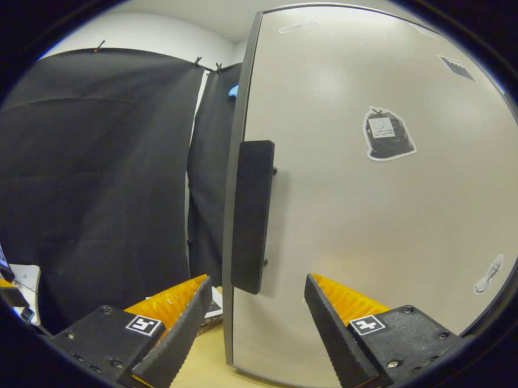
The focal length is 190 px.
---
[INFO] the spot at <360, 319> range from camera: 6 cm.
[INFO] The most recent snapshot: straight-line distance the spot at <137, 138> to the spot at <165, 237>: 54 cm.
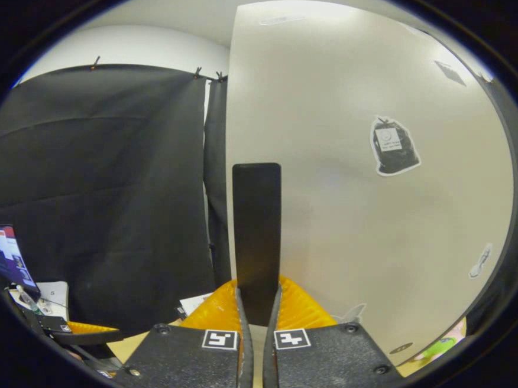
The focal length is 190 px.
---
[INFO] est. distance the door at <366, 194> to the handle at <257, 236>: 8 cm.
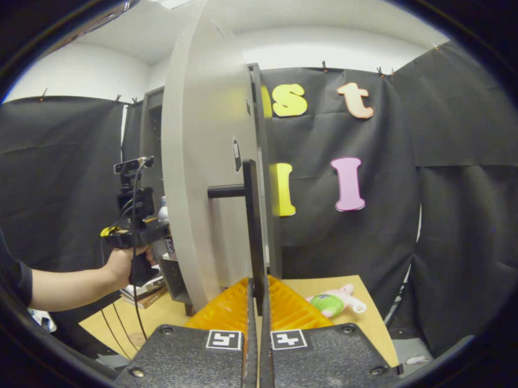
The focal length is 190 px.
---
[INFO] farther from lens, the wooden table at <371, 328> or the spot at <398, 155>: The spot at <398, 155>.
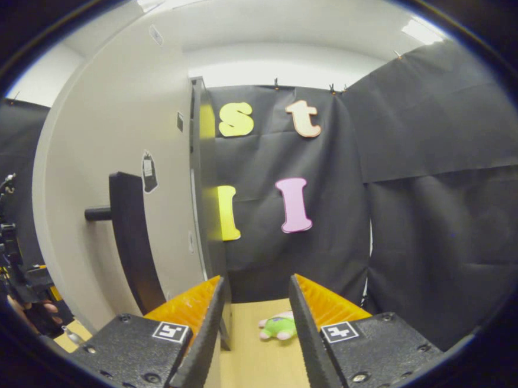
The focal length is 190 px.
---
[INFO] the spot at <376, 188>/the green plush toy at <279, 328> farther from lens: The spot at <376, 188>.
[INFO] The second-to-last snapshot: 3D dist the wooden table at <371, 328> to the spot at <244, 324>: 66 cm.
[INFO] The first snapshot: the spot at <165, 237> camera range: 73 cm.
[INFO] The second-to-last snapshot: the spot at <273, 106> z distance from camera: 94 cm.
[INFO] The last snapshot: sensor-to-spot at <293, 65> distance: 103 cm.
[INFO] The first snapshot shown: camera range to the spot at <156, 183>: 69 cm.
